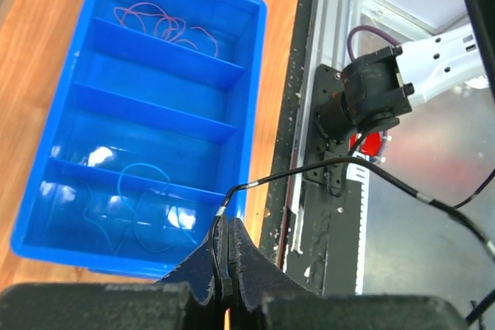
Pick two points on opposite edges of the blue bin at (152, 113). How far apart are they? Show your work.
Actual size ≈ 19.5 cm
Opposite edges: (50, 110), (250, 149)
Apparent size = √((250 - 50)² + (149 - 110)²) = 204 px
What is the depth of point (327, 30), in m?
0.57
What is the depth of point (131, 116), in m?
0.38
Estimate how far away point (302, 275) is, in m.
0.44
